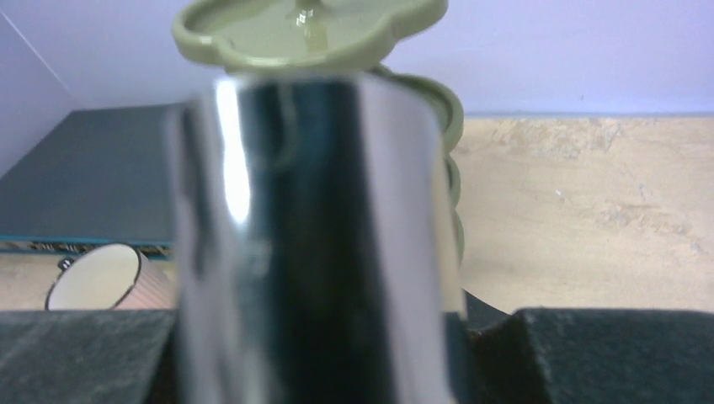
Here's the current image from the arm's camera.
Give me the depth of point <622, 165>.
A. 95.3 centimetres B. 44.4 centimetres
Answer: B. 44.4 centimetres
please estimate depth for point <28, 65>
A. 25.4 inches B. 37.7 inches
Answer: A. 25.4 inches
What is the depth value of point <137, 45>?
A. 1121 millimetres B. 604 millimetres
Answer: B. 604 millimetres
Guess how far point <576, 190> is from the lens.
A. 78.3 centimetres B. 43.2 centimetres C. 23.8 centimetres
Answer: B. 43.2 centimetres
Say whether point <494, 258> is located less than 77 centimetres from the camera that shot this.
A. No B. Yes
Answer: B. Yes
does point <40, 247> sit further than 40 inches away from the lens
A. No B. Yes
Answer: A. No
